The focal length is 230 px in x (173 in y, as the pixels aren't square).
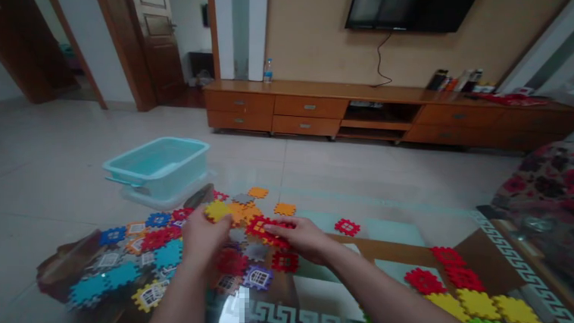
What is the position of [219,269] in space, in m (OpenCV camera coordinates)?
(-0.130, 0.272, 0.419)

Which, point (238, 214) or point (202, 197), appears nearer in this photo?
point (238, 214)

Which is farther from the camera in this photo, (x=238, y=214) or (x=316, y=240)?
(x=238, y=214)

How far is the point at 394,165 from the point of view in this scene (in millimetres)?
1816

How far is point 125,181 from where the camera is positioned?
0.51 meters

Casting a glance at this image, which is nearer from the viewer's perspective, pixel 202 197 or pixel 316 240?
pixel 316 240

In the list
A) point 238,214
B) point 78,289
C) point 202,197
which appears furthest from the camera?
point 202,197

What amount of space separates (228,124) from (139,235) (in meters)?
1.64

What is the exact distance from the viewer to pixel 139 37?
6.573 feet

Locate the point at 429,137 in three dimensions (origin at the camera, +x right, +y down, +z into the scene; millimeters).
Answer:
(1005, -220, 1831)

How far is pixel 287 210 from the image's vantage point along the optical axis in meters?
0.61

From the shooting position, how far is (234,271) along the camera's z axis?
16.79 inches

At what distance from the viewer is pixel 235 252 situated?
465 millimetres

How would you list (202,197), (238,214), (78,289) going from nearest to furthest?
(78,289)
(238,214)
(202,197)

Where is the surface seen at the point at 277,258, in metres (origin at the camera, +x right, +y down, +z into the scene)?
(-0.023, 0.264, 0.470)

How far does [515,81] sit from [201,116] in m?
2.82

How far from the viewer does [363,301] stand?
297mm

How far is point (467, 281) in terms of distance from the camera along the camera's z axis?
1.566 ft

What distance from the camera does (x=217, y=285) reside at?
0.40m

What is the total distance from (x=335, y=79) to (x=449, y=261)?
185.0 centimetres

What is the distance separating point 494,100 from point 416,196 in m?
1.04

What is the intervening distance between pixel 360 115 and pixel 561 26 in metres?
1.22

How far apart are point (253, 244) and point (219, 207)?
14.6 cm
